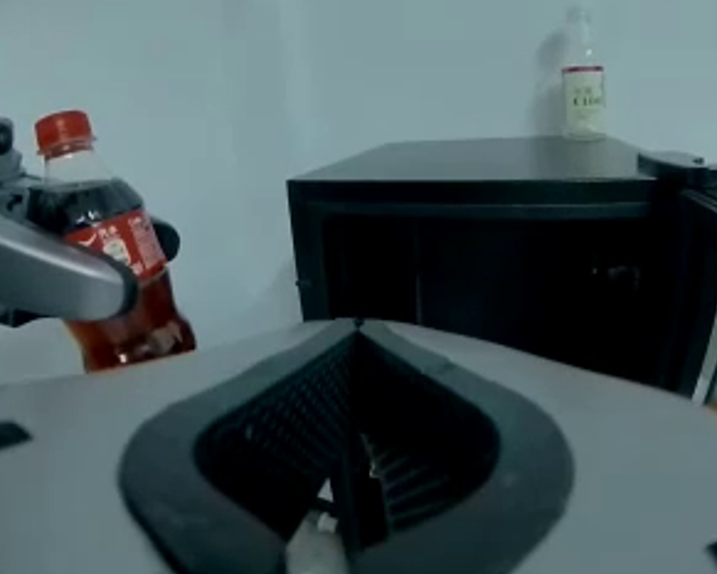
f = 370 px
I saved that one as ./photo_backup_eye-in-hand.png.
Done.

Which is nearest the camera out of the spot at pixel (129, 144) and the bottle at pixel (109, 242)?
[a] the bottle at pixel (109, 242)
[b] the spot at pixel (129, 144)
[a]
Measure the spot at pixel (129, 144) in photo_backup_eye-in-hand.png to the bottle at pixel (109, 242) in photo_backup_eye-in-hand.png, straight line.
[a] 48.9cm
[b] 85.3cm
[a]
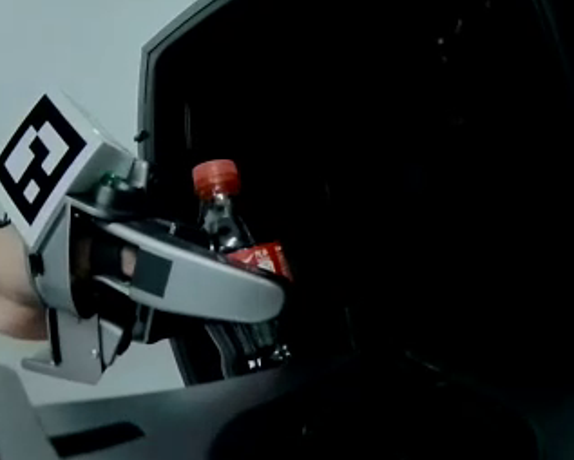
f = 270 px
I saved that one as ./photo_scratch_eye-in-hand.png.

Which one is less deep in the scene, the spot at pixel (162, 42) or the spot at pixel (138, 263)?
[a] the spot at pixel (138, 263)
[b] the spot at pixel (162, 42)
[a]
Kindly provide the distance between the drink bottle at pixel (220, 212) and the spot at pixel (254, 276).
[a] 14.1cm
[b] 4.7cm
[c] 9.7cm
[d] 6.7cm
[d]
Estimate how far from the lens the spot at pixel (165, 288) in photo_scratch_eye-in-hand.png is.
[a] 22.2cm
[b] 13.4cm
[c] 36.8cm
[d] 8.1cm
[b]
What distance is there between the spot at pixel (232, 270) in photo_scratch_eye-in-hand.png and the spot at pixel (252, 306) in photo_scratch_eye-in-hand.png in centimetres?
1.9cm
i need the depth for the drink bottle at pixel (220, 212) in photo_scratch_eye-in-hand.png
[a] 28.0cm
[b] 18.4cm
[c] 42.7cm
[b]
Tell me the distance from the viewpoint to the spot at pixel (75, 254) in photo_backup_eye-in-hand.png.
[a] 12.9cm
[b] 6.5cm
[a]
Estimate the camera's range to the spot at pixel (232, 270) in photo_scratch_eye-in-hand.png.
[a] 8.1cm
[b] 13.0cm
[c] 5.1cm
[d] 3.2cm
[b]
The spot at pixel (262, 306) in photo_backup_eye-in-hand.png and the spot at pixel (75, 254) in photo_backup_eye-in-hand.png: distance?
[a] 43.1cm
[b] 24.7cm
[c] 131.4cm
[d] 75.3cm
[d]
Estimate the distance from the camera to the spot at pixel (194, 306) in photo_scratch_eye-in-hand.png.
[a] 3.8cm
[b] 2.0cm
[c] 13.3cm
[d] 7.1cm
[c]
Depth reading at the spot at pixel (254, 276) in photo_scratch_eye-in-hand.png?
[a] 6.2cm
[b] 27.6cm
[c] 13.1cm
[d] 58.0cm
[c]
